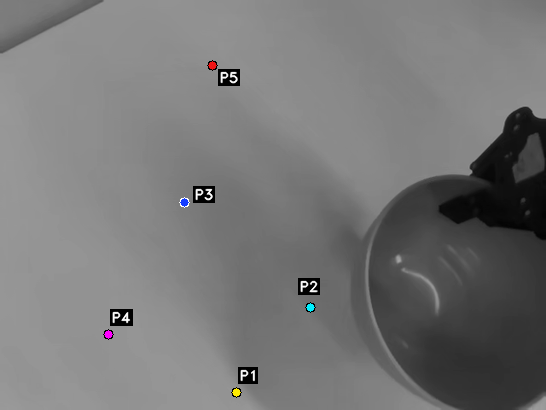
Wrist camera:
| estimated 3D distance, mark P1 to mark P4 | 103 mm |
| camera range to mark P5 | 438 mm |
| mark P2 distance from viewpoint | 411 mm |
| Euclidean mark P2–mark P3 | 129 mm |
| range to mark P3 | 405 mm |
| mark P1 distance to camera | 391 mm |
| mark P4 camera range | 379 mm |
